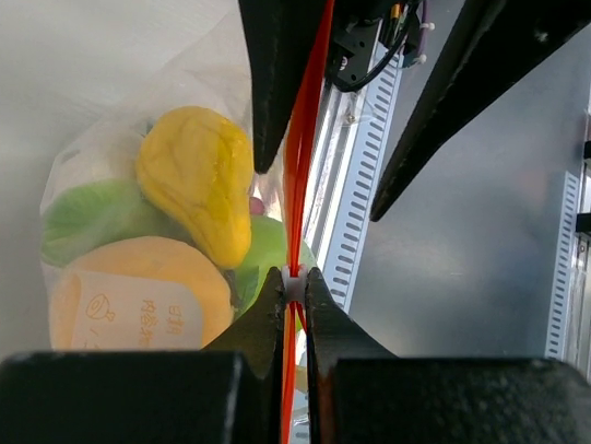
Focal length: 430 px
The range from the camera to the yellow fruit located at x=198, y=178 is 8.9 inches.
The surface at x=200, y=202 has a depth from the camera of 8.8 inches.
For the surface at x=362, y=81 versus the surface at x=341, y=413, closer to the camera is the surface at x=341, y=413.
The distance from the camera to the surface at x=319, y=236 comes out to 16.1 inches.
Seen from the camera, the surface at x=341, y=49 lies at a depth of 16.5 inches.
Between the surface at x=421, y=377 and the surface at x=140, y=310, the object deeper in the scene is the surface at x=140, y=310.
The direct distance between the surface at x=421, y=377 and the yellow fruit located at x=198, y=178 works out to 8.1 inches.
